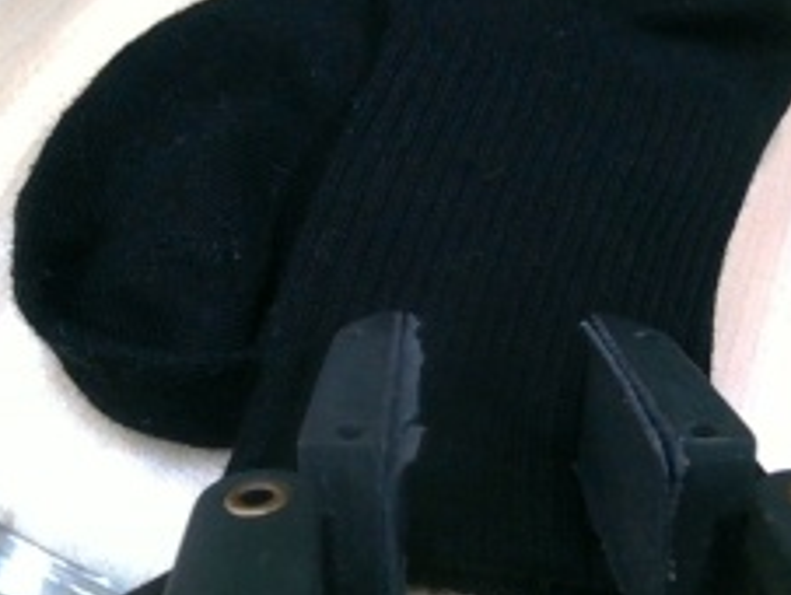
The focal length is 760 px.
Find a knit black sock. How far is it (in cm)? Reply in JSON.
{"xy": [600, 40], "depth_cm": 14.4}
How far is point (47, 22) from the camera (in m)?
0.13
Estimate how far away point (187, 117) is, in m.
0.11
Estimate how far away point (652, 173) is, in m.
0.13
